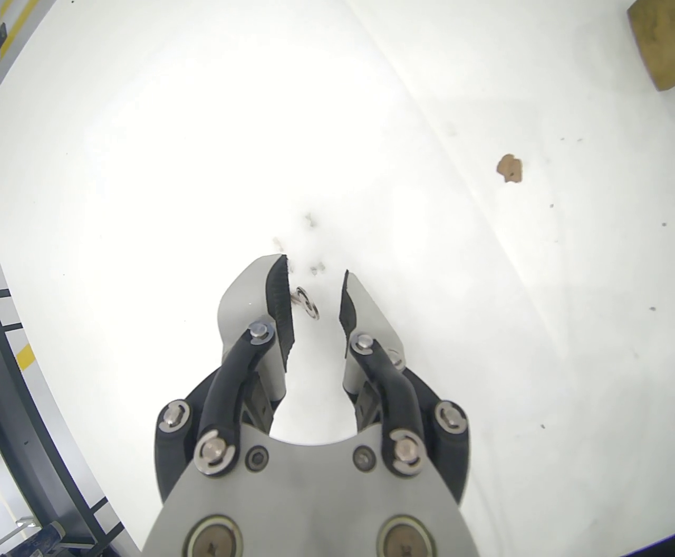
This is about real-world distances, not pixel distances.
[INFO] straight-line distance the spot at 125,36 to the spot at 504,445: 0.37 meters.
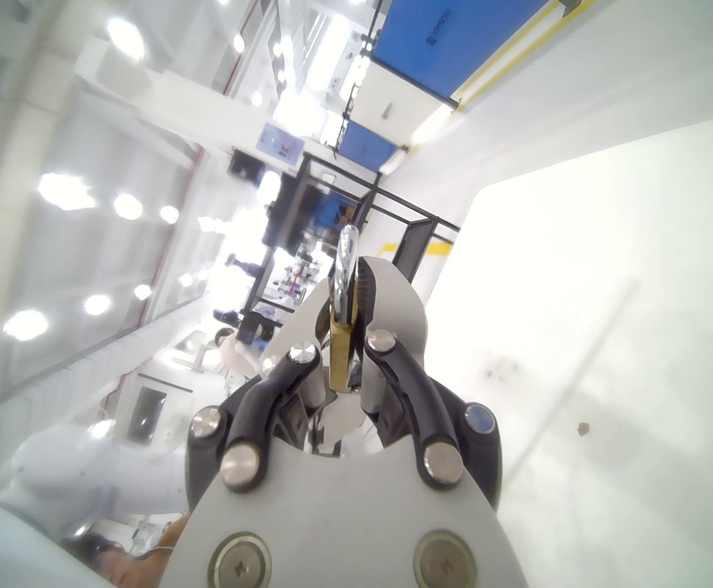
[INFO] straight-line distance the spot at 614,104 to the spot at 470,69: 1.75 meters.
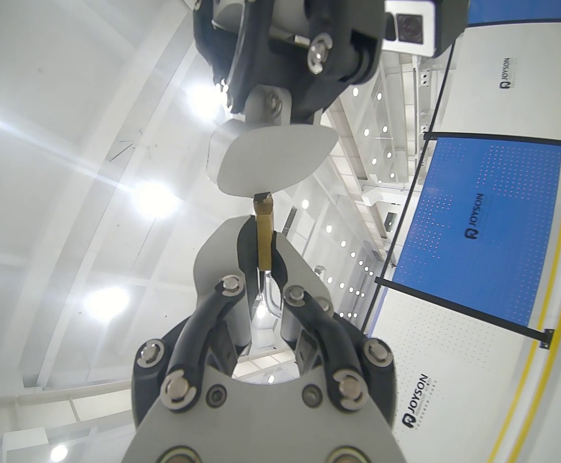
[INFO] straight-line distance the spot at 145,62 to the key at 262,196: 3.41 meters.
